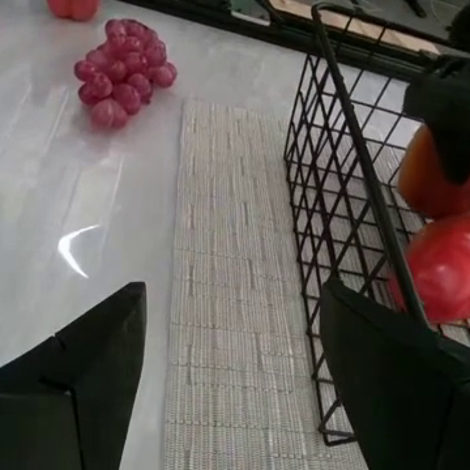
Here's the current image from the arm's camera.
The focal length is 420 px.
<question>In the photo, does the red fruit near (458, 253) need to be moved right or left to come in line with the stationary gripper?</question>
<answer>Left.</answer>
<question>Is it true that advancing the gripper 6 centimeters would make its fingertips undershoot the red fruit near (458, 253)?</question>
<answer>Yes.</answer>
